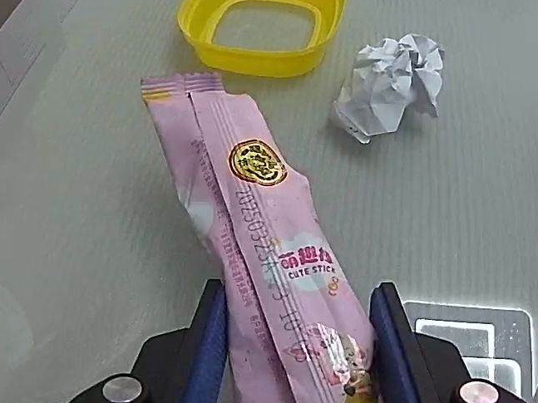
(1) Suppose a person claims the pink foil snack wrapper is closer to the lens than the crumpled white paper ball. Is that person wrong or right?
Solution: right
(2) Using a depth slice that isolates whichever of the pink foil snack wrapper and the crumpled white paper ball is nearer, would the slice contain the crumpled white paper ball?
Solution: no
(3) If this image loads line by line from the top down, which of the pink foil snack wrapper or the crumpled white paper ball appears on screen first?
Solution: the crumpled white paper ball
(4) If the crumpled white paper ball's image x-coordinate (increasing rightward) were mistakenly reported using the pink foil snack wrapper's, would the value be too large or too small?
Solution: too small
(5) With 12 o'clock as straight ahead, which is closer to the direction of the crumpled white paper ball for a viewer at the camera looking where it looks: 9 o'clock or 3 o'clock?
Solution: 3 o'clock
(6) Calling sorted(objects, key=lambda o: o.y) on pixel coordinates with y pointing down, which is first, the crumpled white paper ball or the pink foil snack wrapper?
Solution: the crumpled white paper ball
